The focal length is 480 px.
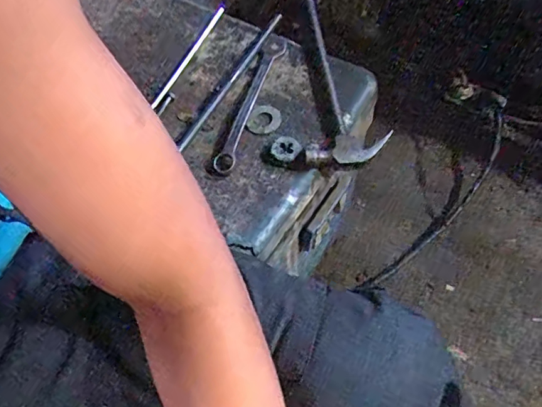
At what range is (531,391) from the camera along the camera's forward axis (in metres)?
0.784

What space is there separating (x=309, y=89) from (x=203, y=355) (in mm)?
425

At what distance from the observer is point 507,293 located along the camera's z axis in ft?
2.867

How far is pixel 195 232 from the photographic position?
26.3 centimetres

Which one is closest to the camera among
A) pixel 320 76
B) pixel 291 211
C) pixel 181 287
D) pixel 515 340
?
pixel 181 287

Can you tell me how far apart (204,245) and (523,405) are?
738mm

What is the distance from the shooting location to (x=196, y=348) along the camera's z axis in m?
0.274

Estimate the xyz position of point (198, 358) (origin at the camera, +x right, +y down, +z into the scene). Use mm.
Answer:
(-42, 90, 276)

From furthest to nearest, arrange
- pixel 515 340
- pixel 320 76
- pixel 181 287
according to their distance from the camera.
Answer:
pixel 515 340 > pixel 320 76 > pixel 181 287

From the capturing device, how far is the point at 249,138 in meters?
0.601

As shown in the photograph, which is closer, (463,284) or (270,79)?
(270,79)

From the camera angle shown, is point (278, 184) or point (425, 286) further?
point (425, 286)

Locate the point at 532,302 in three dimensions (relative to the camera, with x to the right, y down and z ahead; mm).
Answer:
(466, 176, 863)

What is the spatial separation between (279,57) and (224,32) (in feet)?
0.301

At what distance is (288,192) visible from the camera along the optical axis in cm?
54.8

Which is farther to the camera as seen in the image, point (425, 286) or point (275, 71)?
point (425, 286)

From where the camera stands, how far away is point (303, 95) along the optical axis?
2.025 feet

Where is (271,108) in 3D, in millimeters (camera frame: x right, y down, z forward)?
(0, -123, 621)

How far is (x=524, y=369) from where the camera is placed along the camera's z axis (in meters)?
0.802

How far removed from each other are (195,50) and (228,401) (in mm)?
531

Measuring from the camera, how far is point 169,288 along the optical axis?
0.855ft

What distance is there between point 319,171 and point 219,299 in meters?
0.308

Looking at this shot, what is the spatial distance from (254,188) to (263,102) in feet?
0.452
